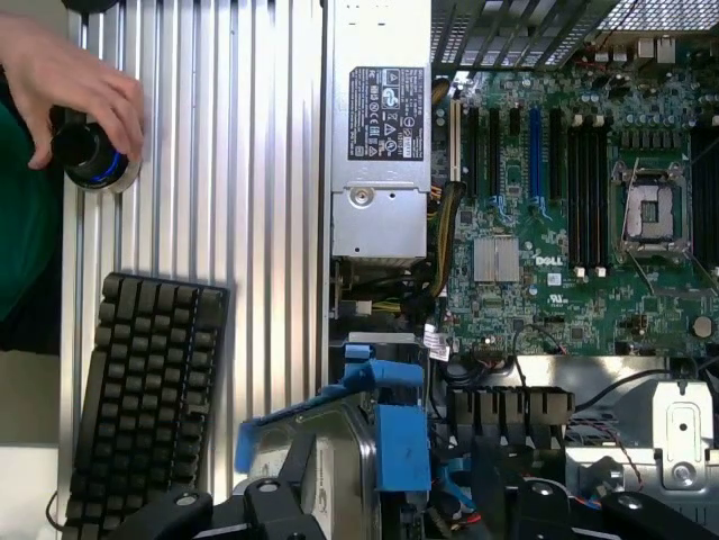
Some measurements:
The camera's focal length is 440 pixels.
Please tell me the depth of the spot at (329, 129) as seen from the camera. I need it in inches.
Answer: 11.5 in.
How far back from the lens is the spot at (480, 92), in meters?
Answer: 0.438 m.
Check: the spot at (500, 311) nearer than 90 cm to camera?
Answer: Yes.
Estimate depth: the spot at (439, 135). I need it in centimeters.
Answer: 43.3 cm.
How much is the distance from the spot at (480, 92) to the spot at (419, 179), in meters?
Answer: 0.206 m.
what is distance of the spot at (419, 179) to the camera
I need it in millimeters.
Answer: 291 mm.
